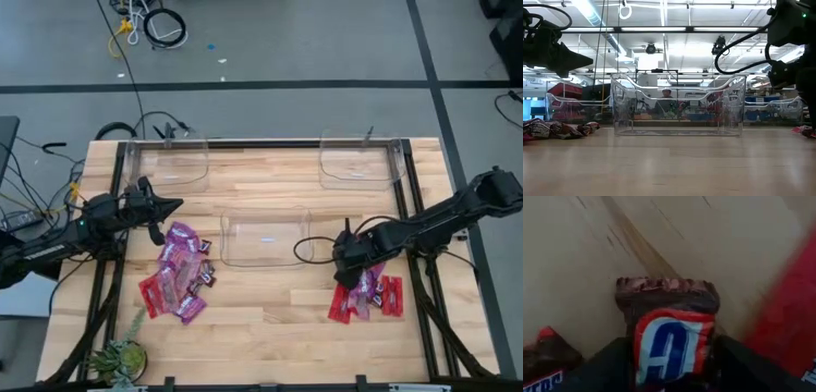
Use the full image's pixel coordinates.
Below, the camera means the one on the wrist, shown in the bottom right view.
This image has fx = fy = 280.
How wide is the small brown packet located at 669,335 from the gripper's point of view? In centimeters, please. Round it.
3 cm
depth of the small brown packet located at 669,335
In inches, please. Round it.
4 in
